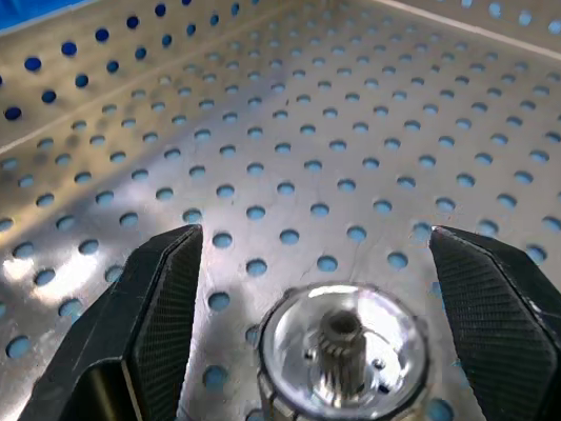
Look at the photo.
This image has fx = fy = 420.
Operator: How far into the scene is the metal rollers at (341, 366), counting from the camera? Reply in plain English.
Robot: The distance between the camera and the metal rollers at (341, 366) comes out to 7.5cm.
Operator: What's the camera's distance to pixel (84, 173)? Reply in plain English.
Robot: Measured from the camera, pixel (84, 173) is 15.6cm away.
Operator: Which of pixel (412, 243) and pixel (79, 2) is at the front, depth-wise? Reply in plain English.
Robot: Depth-wise, of pixel (412, 243) and pixel (79, 2), the nearer is pixel (412, 243).
